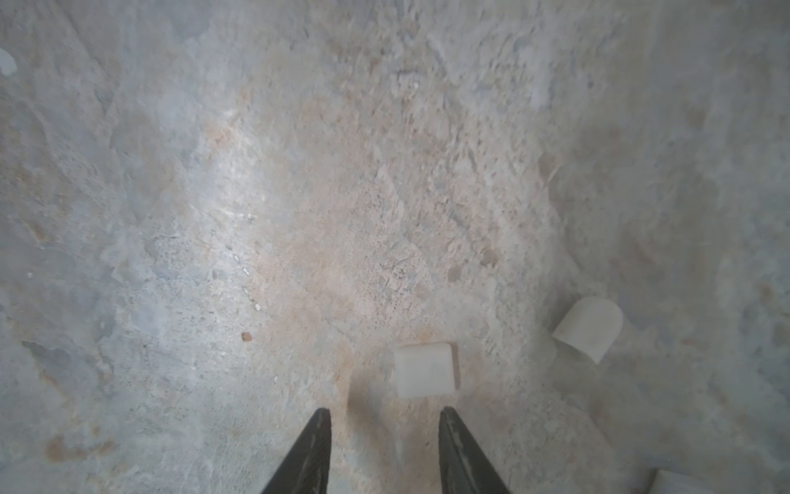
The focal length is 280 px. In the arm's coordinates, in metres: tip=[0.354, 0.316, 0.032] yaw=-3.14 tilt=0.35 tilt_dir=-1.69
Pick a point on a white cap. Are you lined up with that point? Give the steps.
White cap: pixel (424, 368)
Spot straight below the gripper: (383, 393)
Error right in the image ≈ 0.015 m
Error up in the image ≈ 0.012 m
Image right, in the arm's axes = (cos(yaw), sin(yaw)) = (cos(-3.14), sin(-3.14)) = (-1.000, -0.002)
Image up, in the arm's axes = (-sin(yaw), cos(yaw)) = (0.002, -1.000)
Move = error right · image right + error up · image up = 0.015 · (-1.000, -0.002) + 0.012 · (0.002, -1.000) = (-0.015, -0.012) m
Target = tip + move = (0.354, 0.316) + (-0.015, -0.012) = (0.339, 0.304) m
Distance to move = √((-0.015)² + (-0.012)²) = 0.019 m
Lined up (within 0.02 m)? 0.019 < 0.02, so yes
